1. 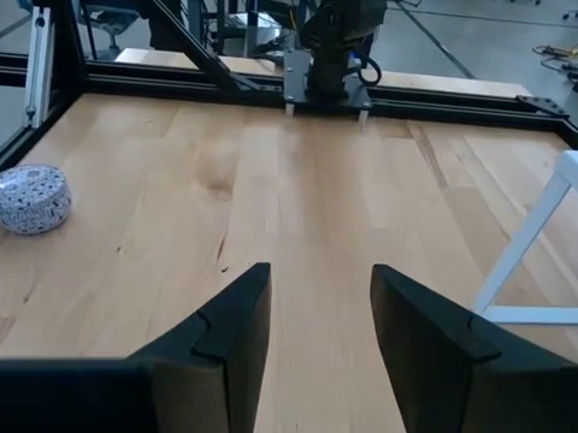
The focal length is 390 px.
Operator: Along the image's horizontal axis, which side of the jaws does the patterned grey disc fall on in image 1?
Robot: Left
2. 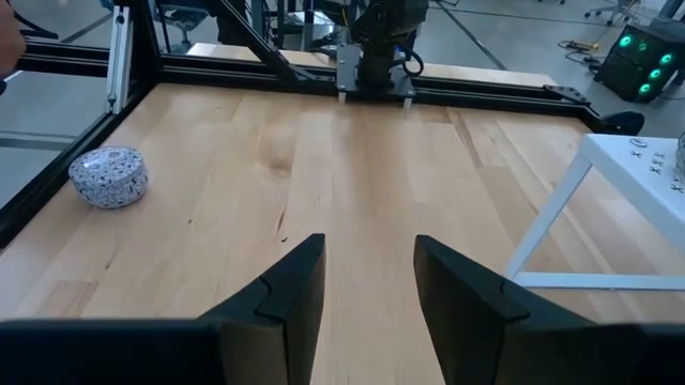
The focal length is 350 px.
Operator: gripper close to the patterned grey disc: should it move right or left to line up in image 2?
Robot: Left
